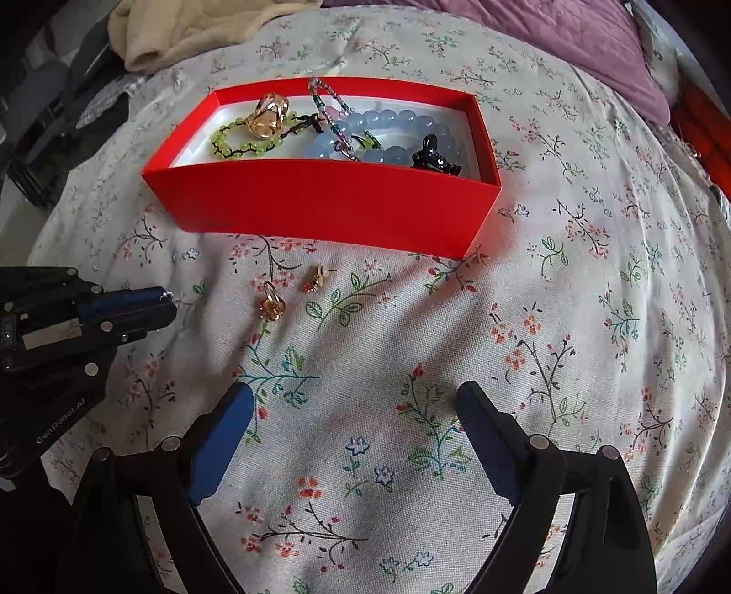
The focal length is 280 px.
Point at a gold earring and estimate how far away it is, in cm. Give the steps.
Pixel: (272, 306)
Endpoints: (269, 320), (276, 289)
Size in pixels = √((276 − 269)² + (320 − 289)²) = 32 px
Actual size ≈ 1.7 cm
Distance from the camera = focal length × actual size ÷ size in pixels = 280 × 1.7 ÷ 32 = 14.9 cm
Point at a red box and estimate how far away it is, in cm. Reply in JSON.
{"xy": [407, 209], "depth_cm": 12.0}
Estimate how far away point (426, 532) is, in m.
0.094
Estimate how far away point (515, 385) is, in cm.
11.8
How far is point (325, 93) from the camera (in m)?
0.145
